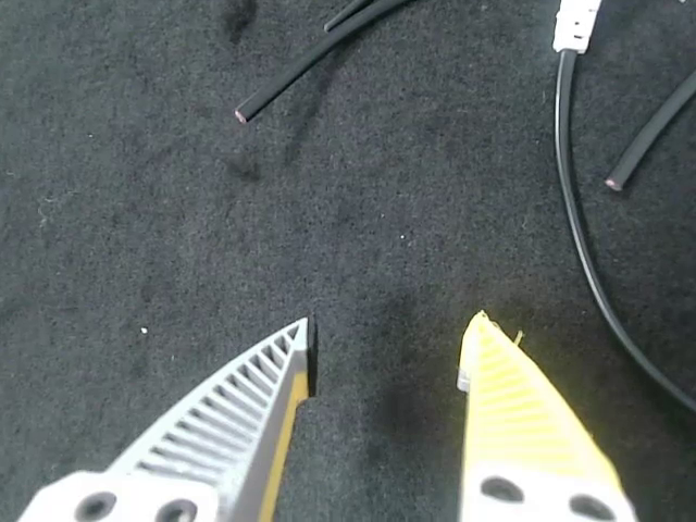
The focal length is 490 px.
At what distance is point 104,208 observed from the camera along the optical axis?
7.23 inches

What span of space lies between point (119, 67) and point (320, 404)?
15.0 cm

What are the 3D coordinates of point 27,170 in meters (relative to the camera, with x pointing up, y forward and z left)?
(0.033, 0.196, 0.121)

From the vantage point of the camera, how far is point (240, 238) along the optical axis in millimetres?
168

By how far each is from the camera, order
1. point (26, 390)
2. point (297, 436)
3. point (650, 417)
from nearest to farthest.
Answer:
point (650, 417) < point (297, 436) < point (26, 390)

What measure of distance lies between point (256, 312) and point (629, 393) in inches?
4.31

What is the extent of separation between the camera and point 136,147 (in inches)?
7.31

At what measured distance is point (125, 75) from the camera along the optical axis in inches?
7.63

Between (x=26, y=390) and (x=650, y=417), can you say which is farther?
(x=26, y=390)

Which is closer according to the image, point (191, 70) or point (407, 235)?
point (407, 235)

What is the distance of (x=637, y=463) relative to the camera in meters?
0.128

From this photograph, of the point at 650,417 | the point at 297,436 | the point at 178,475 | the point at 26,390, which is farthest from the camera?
the point at 26,390

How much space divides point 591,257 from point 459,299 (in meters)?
0.038

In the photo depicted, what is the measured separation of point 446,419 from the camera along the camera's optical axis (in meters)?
0.141

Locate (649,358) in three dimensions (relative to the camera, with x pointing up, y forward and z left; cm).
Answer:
(-2.8, 13.2, -8.4)

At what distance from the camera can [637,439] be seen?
12.9 cm

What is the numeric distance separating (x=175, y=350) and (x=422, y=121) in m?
0.111

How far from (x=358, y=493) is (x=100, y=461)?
0.086 m

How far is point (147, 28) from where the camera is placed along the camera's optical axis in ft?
0.643

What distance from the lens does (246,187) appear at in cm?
17.1

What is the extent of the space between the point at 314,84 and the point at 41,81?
4.63 inches

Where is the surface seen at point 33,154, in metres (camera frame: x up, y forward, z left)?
(0.039, 0.197, 0.120)

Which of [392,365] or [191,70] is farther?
[191,70]
